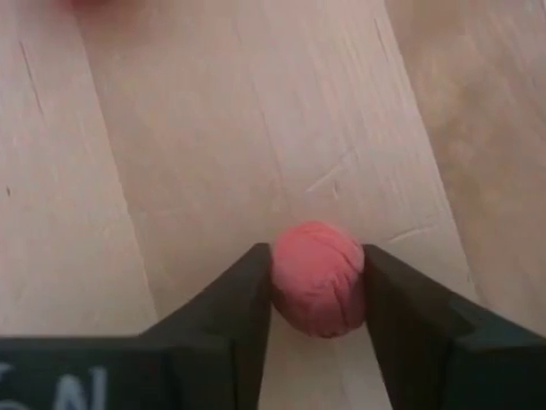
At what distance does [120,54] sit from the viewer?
0.370ft

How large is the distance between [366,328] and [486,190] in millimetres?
54

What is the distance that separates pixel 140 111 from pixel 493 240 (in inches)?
4.42

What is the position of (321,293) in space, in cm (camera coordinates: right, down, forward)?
(1.2, 2.2, 9.1)

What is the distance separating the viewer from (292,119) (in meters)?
0.111

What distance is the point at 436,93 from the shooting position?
110mm

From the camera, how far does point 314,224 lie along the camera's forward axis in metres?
0.101

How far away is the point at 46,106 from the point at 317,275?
0.311 feet

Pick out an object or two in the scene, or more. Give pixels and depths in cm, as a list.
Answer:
- small red round fruit [319, 277]: 9.2 cm

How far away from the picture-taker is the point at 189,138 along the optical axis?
11.1cm

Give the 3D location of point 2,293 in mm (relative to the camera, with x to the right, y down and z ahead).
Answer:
(-80, 26, 112)

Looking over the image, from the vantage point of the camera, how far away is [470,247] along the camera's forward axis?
0.108 meters

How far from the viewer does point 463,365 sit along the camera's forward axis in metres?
0.060

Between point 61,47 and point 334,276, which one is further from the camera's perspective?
point 61,47

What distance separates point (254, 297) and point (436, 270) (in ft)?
0.210

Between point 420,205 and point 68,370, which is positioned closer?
point 68,370

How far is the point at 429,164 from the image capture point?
0.109m
